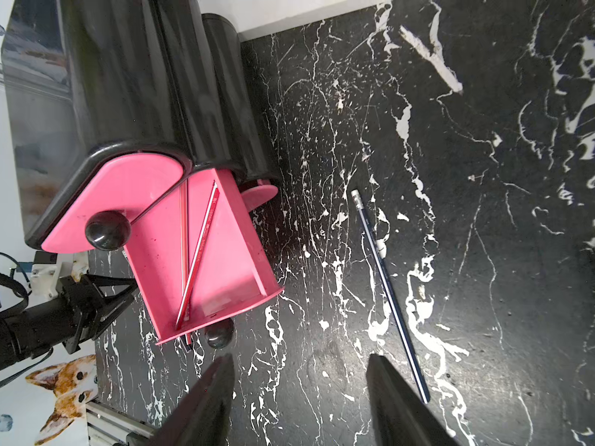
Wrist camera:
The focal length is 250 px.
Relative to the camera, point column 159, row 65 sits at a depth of 18.6 centimetres.
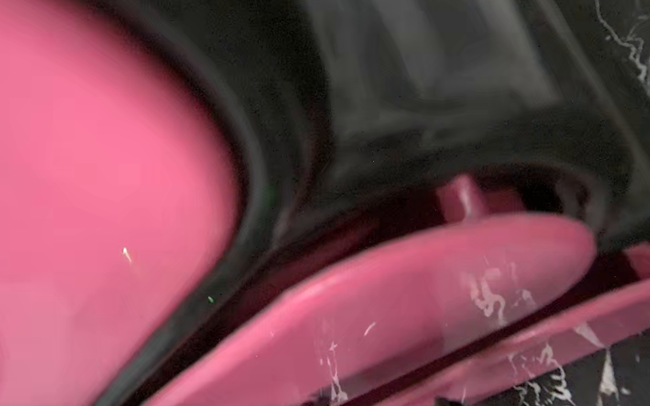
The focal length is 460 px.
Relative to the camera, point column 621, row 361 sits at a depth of 12.4 centimetres.
